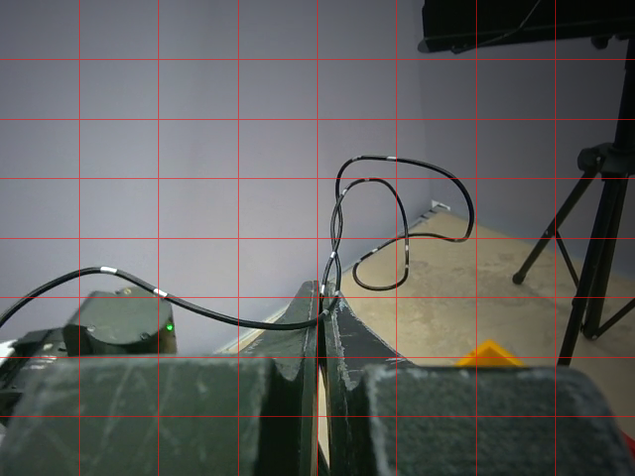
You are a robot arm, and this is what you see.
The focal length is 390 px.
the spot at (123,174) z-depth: 0.586 metres
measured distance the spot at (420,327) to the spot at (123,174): 0.535 metres
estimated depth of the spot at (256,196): 0.725 metres
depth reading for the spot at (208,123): 0.632 metres
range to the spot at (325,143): 0.771 metres
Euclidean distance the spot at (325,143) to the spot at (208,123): 0.236 metres
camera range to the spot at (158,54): 0.556 metres
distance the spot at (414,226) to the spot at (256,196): 0.400 metres
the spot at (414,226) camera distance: 0.932 metres
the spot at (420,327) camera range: 0.666 metres
